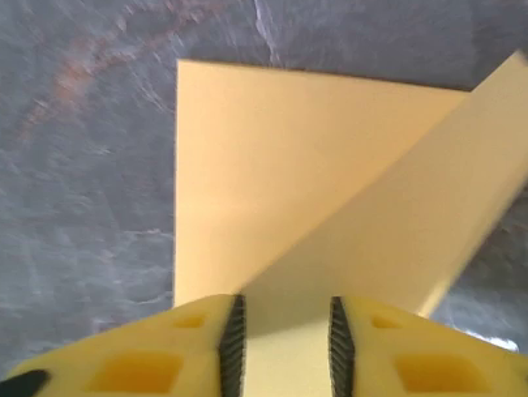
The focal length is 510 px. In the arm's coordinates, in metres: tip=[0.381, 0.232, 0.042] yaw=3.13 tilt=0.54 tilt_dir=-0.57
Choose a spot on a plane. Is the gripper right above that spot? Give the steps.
Plane: at (257, 167)
Spot straight below the gripper: (334, 270)
Error right in the image ~ -0.019 m
Error up in the image ~ 0.021 m
Image right, in the arm's axes = (cos(yaw), sin(yaw)) = (cos(3.13), sin(3.13)) = (-1.000, 0.012)
Image up, in the arm's axes = (-sin(yaw), cos(yaw)) = (-0.012, -1.000)
Move = error right * image right + error up * image up = -0.019 * (-1.000, 0.012) + 0.021 * (-0.012, -1.000) = (0.019, -0.021) m
New position = tip + move = (0.381, 0.232) + (0.019, -0.021) = (0.400, 0.211) m
Length of the move = sqrt(0.019**2 + (-0.021)**2) = 0.028 m
Lined up (within 0.02 m)? 0.028 >= 0.02, so no
